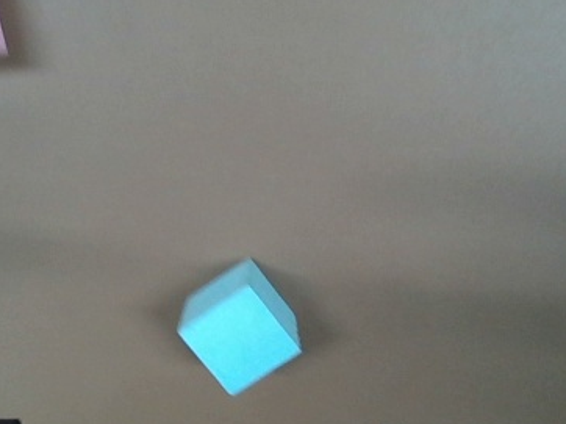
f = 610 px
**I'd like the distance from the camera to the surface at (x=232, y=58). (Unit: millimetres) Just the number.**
414

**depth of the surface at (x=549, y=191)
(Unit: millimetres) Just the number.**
444

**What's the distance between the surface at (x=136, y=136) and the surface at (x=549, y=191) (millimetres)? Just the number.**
295

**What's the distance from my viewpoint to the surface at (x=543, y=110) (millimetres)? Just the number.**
430

